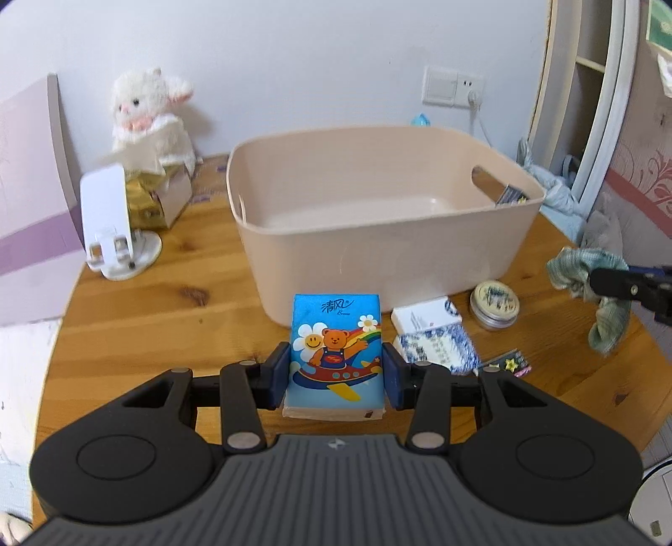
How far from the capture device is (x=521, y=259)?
36.6 centimetres

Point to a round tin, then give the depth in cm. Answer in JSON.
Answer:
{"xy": [494, 305], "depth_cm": 28.1}

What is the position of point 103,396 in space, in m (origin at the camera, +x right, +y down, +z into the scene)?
(-0.219, 0.114, 0.218)

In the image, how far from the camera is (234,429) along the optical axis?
0.210 feet

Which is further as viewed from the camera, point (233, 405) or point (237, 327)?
point (237, 327)

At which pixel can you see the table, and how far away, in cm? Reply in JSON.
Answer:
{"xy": [147, 318], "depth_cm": 28.7}

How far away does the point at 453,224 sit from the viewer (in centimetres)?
22.0

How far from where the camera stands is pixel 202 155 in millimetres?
585

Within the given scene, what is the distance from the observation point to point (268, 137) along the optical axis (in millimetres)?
330

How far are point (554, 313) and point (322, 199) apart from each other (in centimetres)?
32.5

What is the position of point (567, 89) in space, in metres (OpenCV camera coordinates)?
(0.691, -0.557, 0.623)

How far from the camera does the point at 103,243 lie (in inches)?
11.40

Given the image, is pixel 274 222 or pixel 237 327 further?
pixel 274 222

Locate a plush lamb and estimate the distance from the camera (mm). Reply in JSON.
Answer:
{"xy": [147, 113], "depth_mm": 399}

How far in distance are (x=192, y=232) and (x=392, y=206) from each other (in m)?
0.281

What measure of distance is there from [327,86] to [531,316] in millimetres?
557

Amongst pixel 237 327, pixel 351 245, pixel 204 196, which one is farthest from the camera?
pixel 204 196

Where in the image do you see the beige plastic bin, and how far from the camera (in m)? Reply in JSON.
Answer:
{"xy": [378, 234], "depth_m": 0.209}

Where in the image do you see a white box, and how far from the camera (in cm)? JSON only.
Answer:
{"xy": [424, 316], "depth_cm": 27.9}

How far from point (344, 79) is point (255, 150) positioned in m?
0.361

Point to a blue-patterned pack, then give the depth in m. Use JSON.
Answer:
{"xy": [437, 351], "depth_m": 0.243}

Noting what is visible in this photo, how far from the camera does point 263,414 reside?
0.225 meters

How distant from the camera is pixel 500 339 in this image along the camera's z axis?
27.7 cm
